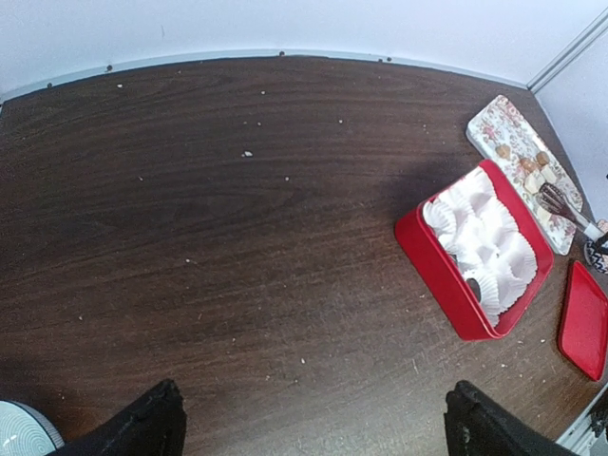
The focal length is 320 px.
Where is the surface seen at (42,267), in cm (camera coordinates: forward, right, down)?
(25.8, -28.9, 3.2)

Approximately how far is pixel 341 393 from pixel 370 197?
0.753 feet

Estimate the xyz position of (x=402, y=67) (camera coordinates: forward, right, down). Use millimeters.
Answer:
(494, 159, -298)

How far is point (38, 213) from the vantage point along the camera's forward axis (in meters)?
0.272

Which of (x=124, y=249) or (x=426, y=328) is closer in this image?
(x=124, y=249)

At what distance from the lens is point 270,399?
0.929ft

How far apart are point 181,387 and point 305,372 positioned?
0.123 meters

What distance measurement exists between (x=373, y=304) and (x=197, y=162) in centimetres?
25.3

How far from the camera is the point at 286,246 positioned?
338 mm

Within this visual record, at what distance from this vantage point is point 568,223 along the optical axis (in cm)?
49.3

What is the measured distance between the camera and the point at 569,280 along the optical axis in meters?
0.442

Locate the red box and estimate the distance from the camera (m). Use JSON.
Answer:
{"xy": [437, 275], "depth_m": 0.339}

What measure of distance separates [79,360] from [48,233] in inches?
5.59

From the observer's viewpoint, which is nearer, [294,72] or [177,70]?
[177,70]

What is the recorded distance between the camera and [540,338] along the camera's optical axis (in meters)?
0.393

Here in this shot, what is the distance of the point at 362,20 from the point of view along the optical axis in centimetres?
41.6

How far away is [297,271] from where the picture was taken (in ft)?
1.090

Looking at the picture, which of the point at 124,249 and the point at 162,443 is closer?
the point at 162,443
